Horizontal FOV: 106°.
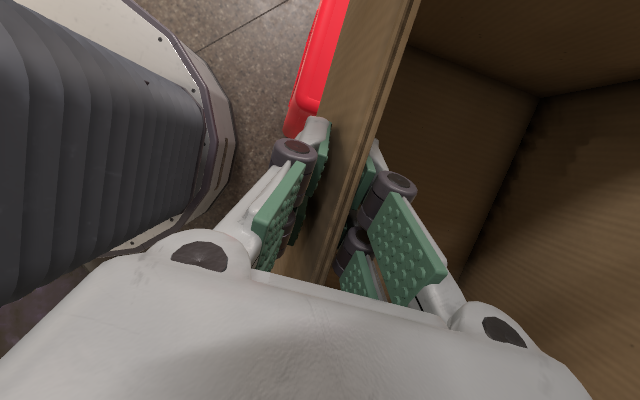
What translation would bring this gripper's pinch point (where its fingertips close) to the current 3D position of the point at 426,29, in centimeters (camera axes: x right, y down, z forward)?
(11.0, -17.3, 13.4)

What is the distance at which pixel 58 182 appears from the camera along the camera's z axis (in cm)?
24.6

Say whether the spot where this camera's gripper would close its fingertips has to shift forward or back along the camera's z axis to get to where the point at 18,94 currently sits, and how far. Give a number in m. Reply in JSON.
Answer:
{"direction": "forward", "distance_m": 0.057}

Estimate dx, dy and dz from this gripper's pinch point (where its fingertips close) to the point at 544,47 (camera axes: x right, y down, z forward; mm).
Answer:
(211, -136, 106)

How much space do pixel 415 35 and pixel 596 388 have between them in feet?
1.242

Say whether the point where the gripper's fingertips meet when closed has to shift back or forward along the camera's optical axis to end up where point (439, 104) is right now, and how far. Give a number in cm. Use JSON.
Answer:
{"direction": "forward", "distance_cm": 19.5}

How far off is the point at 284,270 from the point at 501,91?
36.8 centimetres

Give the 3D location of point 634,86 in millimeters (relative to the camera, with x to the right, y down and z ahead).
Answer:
(308, -111, 240)

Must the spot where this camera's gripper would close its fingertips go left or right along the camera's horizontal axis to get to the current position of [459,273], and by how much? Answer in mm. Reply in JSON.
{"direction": "right", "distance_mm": 215}

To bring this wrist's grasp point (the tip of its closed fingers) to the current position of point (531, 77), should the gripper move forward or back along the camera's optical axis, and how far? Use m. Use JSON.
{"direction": "forward", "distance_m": 0.162}

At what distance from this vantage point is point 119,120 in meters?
0.295

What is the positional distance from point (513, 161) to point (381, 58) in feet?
1.194

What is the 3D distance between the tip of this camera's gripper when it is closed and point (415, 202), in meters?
0.259

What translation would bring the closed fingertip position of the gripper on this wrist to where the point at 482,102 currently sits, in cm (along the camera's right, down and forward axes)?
(21.4, -12.1, 20.0)

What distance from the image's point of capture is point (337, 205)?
0.313ft

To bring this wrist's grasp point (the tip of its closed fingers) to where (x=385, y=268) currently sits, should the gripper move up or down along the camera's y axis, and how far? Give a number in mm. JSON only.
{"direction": "down", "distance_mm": 32}

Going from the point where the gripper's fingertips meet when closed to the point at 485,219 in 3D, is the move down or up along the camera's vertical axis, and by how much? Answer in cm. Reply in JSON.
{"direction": "down", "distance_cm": 3.9}

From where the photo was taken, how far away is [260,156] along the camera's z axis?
809 millimetres

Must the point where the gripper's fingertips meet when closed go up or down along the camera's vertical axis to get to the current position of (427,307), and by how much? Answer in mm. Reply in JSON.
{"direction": "down", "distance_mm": 35}

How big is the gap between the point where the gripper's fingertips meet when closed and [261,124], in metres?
0.726
